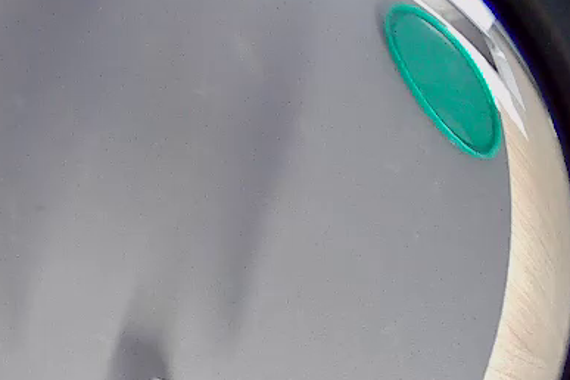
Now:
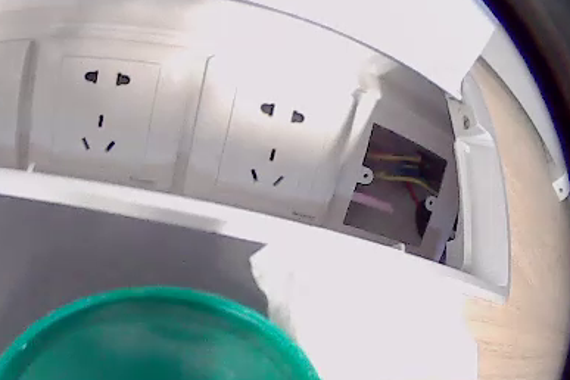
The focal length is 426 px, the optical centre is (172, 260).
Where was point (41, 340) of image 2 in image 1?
[407, 13]
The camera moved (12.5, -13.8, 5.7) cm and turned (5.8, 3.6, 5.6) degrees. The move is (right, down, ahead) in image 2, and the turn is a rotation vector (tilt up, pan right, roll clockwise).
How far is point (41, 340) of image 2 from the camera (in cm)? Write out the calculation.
Same point in image 1: (407, 13)
Lens distortion: too large to triangulate
Estimated depth ≈ 8.4 cm
